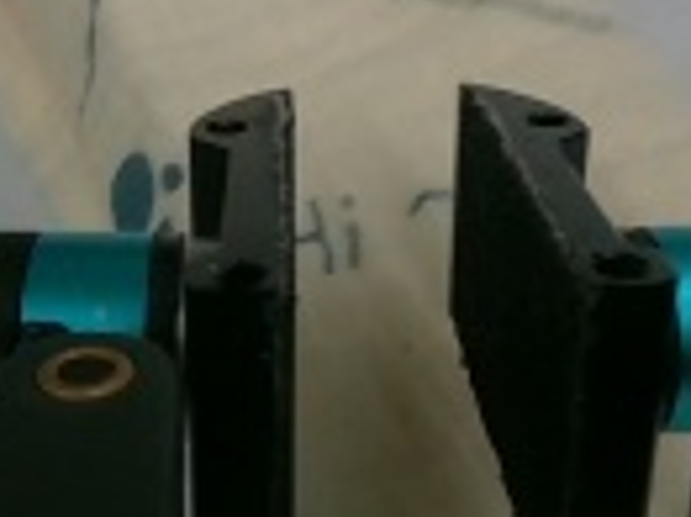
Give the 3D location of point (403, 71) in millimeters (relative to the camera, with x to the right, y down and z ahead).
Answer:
(7, -23, 139)

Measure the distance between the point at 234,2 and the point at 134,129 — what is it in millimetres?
22

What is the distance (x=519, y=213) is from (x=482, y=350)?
1.4cm

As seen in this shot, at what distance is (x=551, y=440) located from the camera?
0.081 meters

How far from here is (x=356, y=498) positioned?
0.119m

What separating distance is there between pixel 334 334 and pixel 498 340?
0.040 metres

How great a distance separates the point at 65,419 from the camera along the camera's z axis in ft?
0.209

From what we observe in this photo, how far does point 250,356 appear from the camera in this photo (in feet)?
0.243

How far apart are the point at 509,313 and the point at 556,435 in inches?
0.48

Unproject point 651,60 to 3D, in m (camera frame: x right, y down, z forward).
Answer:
(0.040, -0.027, 0.154)

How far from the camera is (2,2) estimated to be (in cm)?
17.9

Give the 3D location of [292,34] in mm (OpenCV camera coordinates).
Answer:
(-7, -28, 143)

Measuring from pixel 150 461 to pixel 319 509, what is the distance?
6.2 centimetres

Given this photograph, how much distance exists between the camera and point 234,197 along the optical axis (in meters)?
0.082

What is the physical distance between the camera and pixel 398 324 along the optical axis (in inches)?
4.95

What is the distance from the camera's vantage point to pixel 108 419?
0.064 meters

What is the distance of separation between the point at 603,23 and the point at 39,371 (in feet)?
0.366

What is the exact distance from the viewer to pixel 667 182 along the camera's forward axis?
14.1cm
